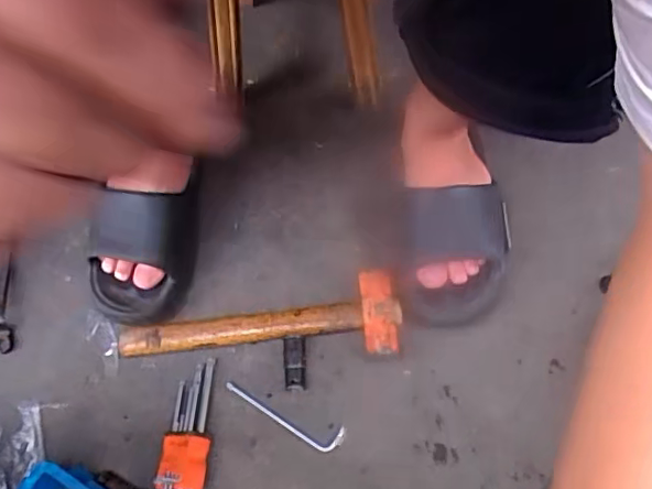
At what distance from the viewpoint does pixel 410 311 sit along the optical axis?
67.2 centimetres

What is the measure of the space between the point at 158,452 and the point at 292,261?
247 millimetres

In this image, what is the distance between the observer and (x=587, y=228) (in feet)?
2.27

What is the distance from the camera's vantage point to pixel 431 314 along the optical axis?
66.7 centimetres

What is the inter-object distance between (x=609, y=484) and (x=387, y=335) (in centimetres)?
38.2

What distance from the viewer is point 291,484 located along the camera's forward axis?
0.62 metres

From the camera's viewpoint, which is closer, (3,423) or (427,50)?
(427,50)

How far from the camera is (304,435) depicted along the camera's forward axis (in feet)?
2.08

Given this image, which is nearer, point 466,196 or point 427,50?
point 427,50

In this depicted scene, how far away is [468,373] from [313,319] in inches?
6.87

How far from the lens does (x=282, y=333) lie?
2.177 feet

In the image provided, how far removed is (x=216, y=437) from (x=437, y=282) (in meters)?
0.28

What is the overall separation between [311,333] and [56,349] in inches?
11.21

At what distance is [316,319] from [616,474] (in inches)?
16.20

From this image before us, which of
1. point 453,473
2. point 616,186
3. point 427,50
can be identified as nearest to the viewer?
point 427,50

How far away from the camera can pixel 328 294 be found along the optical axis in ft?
2.26

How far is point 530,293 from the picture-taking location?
67.9cm

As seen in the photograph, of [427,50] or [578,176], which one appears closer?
[427,50]

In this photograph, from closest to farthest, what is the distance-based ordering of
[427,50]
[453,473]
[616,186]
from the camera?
[427,50] < [453,473] < [616,186]

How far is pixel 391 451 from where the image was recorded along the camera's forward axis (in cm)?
62.6

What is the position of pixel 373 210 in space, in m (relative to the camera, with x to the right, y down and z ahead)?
(0.054, -0.038, 0.701)

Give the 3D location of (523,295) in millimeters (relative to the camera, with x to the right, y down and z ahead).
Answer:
(217, 56, 678)

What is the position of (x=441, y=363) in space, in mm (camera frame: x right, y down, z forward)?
(123, 128, 659)
